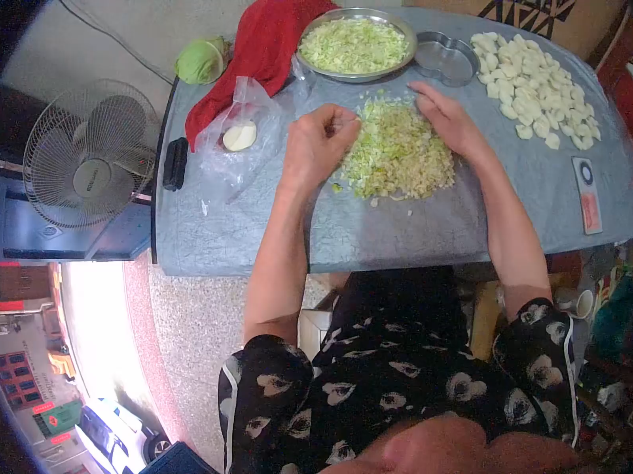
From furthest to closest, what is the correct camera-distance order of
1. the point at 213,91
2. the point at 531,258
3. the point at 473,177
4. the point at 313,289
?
the point at 313,289, the point at 213,91, the point at 473,177, the point at 531,258

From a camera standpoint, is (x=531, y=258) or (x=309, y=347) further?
(x=309, y=347)

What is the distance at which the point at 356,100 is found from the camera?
361mm

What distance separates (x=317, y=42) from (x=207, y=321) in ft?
4.538

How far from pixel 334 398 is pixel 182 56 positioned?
64.1cm

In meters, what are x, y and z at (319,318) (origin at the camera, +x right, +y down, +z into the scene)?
(0.006, 0.231, 0.663)

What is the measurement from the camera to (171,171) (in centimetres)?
41.9

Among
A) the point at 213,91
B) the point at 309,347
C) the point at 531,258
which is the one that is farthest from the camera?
the point at 309,347

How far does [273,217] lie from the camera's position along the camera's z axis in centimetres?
30.3

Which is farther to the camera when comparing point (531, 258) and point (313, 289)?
point (313, 289)

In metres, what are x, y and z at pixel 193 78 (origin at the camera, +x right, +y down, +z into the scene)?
(-0.261, -0.321, 0.371)

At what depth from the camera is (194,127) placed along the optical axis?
0.376 meters

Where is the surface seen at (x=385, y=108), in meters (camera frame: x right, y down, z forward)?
(0.106, -0.206, 0.338)

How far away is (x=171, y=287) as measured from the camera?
128.2 centimetres

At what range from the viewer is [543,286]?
0.745 ft

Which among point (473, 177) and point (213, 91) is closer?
point (473, 177)

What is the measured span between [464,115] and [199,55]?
18.93 inches

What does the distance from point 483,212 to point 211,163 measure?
44.1 cm

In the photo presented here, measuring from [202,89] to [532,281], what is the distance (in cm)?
73.4

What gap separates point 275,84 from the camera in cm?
36.8

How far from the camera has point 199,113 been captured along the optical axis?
14.63 inches

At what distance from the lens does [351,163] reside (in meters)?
0.349

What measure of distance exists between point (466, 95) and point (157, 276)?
1716 millimetres
